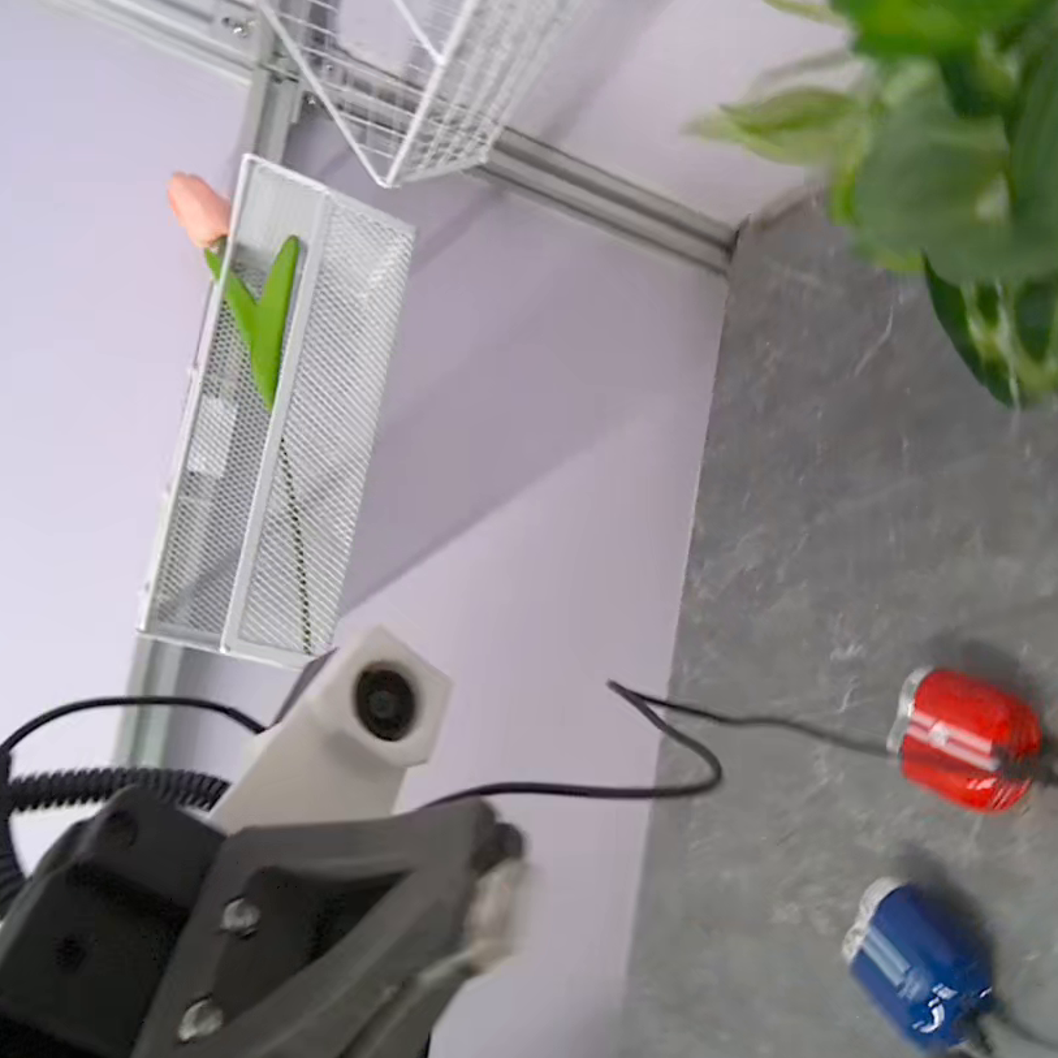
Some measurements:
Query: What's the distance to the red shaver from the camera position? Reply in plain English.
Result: The camera is 40.8 cm from the red shaver.
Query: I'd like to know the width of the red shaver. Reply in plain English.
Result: Around 6.6 cm, I'd say.
